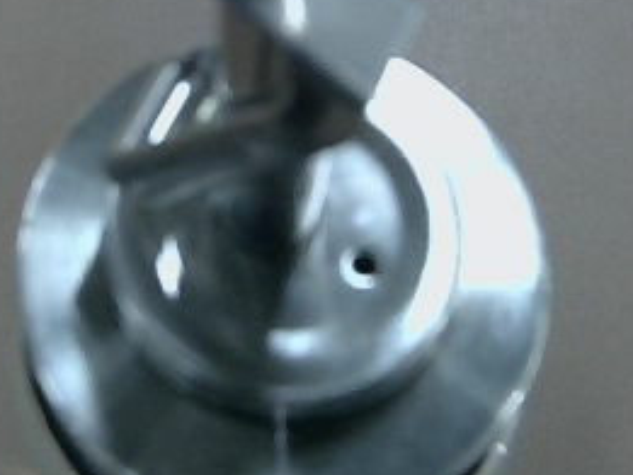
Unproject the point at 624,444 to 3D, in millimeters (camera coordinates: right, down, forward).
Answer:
(71, 47, 274)

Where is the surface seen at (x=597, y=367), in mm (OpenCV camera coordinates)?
(67, 30, 280)

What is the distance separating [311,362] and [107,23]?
0.22 metres

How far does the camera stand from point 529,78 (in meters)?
0.31

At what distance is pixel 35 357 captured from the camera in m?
0.10

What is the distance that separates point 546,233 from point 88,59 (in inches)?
5.08

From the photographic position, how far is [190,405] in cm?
10.2

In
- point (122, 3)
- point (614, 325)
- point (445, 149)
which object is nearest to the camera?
point (445, 149)

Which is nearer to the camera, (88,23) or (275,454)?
(275,454)

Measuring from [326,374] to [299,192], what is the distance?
0.059ft

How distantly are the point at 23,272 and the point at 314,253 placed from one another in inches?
1.09

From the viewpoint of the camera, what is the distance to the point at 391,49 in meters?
0.07

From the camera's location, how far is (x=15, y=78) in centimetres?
29.3

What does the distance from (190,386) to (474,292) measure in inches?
1.13

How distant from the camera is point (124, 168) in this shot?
9.3 centimetres

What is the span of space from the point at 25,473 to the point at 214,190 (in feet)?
0.60

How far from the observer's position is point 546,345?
11.04 inches

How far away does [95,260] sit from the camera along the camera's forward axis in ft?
0.34

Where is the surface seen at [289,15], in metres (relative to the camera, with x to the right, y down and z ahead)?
(-0.002, -0.014, 0.071)

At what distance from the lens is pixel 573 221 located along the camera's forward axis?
0.29 metres

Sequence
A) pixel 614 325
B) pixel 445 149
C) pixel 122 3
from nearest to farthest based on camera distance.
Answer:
pixel 445 149 → pixel 614 325 → pixel 122 3
